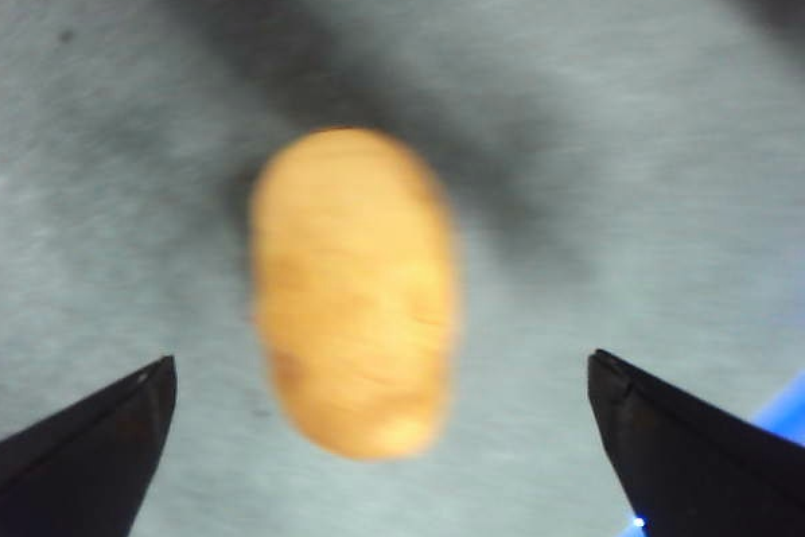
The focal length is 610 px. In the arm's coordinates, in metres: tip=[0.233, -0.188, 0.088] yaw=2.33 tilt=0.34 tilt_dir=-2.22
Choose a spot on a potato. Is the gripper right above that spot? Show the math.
Potato: pixel (354, 291)
Going straight down, the gripper lands at: (389, 353)
Offset right in the image ≈ -0.008 m
Offset up in the image ≈ 0.016 m
Image right, in the arm's axes = (cos(yaw), sin(yaw)) = (cos(2.33), sin(2.33)) = (-0.688, 0.725)
Image up, in the arm's axes = (-sin(yaw), cos(yaw)) = (-0.725, -0.688)
Move = offset right · image right + offset up · image up = -0.008 · (-0.688, 0.725) + 0.016 · (-0.725, -0.688) = (-0.006, -0.017) m
Target = tip + move = (0.233, -0.188) + (-0.006, -0.017) = (0.227, -0.205) m
Distance to move = √((-0.006)² + (-0.017)²) = 0.018 m
Lined up (within 0.02 m)? 0.018 < 0.02, so yes
